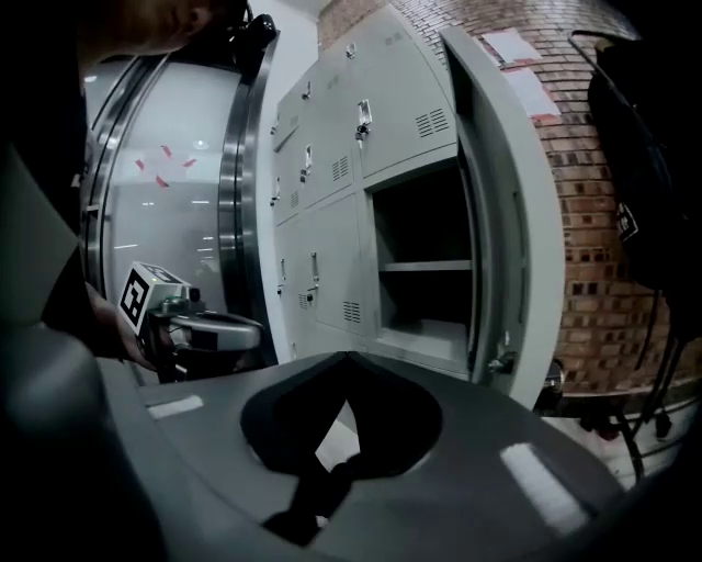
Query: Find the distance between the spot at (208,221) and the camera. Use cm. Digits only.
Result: 75.9
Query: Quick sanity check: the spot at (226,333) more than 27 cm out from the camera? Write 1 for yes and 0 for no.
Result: 0
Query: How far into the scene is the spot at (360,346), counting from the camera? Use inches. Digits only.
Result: 19.4
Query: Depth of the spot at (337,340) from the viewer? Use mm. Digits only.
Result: 567
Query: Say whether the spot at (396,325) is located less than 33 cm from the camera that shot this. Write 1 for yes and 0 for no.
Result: 0
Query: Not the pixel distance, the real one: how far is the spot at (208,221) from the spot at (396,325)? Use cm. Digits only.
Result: 111.4
